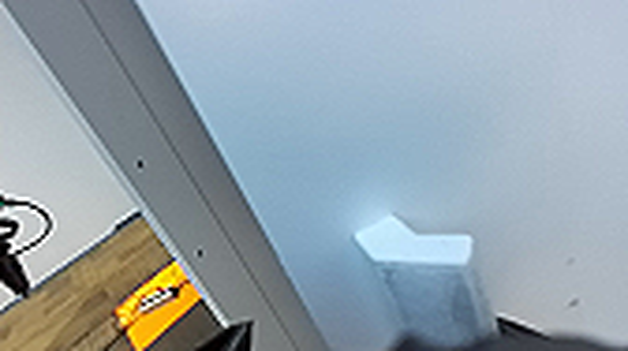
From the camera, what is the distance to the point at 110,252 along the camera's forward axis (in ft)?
9.426

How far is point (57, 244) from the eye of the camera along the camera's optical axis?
192.6cm

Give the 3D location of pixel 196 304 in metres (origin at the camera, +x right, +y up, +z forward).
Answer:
(-0.595, -0.690, 1.786)

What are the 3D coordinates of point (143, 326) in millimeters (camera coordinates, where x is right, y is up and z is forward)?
(-901, -831, 1821)

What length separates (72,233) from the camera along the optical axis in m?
1.970

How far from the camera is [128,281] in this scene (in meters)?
2.316

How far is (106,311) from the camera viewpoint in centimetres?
210.5

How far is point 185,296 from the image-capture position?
74.79 inches

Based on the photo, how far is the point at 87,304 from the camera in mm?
2270

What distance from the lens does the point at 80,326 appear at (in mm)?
2066

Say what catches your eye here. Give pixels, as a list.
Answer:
- small white block (420, 252)
